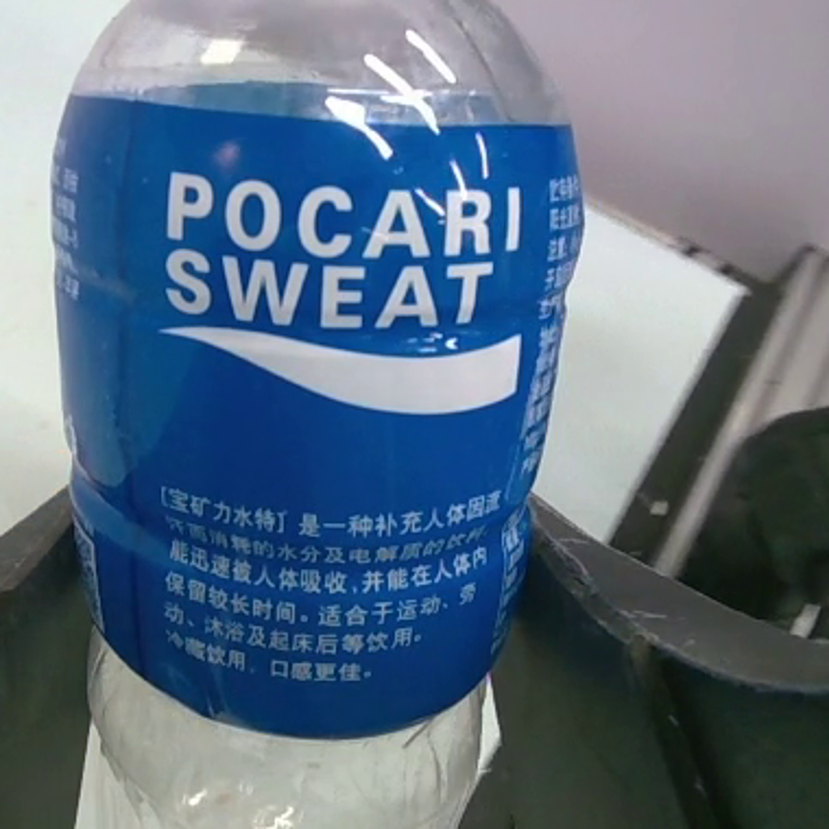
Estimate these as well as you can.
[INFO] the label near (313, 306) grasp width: 56mm
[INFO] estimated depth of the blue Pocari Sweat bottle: 77mm
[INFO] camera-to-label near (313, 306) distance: 81mm
